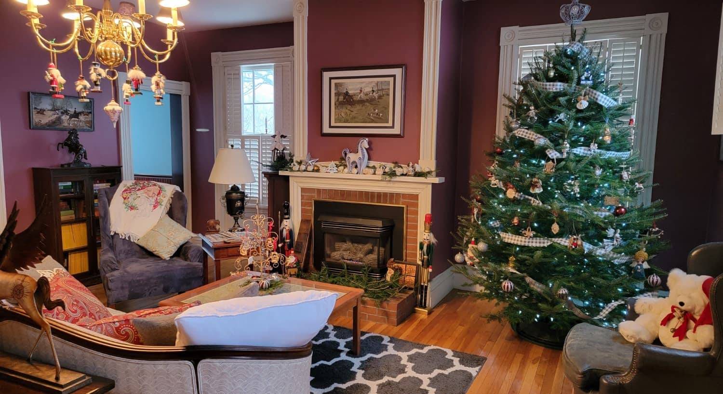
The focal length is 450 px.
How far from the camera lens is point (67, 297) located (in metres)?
1.98

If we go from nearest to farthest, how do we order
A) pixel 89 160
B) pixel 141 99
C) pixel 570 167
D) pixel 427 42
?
pixel 570 167
pixel 427 42
pixel 89 160
pixel 141 99

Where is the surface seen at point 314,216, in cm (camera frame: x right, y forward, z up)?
(-45, 434, -19)

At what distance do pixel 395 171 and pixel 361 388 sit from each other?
1.85 metres

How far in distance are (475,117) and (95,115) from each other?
13.0ft

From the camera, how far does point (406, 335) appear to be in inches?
136

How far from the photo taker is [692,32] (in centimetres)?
361

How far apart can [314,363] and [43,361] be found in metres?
1.66

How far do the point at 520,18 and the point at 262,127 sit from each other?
306cm

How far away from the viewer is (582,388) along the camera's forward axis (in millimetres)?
2064

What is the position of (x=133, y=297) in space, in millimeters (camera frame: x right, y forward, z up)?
(-1785, 3555, -788)

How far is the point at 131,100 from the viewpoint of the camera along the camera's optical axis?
6.37 metres

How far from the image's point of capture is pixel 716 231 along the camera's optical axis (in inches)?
134

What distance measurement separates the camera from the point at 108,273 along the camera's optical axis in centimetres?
352

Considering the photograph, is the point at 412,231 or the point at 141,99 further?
the point at 141,99

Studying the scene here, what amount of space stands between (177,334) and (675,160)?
395 cm

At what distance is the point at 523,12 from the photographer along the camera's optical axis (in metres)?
4.16

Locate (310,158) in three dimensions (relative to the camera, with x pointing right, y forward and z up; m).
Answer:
(-0.48, 4.32, 0.37)

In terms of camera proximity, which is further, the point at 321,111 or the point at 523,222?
the point at 321,111

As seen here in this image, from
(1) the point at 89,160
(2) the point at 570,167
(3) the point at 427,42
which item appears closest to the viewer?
(2) the point at 570,167

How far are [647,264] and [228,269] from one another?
4.05 meters

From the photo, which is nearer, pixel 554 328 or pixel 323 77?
pixel 554 328

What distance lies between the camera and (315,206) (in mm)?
4328
